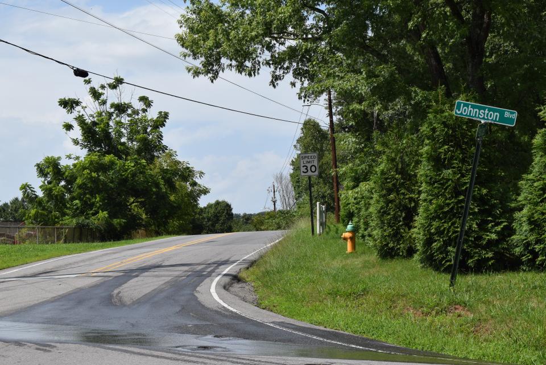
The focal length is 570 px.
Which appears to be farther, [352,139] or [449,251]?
[352,139]

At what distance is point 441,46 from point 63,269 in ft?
48.8

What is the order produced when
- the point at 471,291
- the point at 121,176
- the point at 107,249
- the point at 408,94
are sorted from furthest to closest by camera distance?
the point at 121,176, the point at 107,249, the point at 408,94, the point at 471,291

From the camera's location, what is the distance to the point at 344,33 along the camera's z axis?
18891 millimetres

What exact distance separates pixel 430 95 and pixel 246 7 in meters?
10.1

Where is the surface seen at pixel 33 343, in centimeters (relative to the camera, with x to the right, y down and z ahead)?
(-344, 231, 821)

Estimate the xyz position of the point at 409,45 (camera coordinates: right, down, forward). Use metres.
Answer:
(4.98, -5.01, 20.92)

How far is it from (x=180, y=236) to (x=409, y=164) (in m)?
24.3

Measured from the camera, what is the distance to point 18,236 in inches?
1414

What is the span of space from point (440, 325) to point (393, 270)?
4323 millimetres

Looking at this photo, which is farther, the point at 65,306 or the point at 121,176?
the point at 121,176

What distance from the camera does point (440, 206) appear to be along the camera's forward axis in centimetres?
1292

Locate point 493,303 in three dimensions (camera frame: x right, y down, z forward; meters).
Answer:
(3.93, 2.15, 10.20)

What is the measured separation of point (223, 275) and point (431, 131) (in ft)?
24.7

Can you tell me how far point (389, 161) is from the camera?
15.5 metres

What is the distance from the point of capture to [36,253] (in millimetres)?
26859

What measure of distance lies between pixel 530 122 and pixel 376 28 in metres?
6.13

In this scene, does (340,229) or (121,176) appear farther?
(121,176)

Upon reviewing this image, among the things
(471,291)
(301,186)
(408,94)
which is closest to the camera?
(471,291)

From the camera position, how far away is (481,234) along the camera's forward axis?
491 inches

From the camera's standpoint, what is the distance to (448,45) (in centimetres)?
1772

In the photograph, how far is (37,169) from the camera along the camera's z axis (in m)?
48.2

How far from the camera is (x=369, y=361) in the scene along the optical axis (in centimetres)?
726
